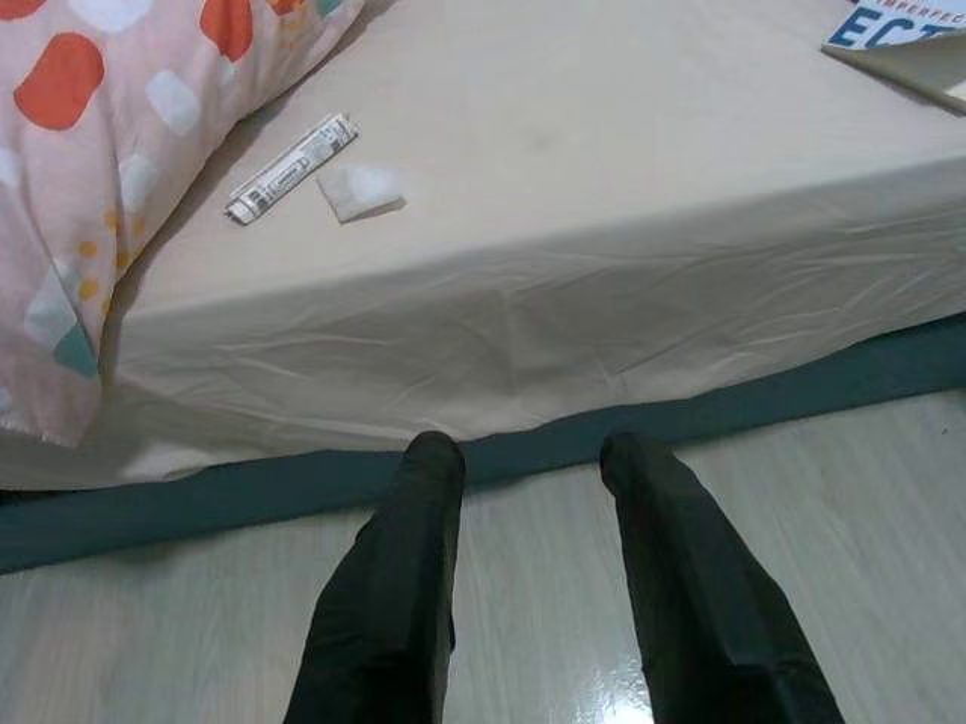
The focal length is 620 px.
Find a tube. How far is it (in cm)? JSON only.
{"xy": [290, 168], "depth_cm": 54.4}
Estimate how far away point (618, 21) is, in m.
0.642
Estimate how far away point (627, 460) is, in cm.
9.5
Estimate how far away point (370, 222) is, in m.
0.515
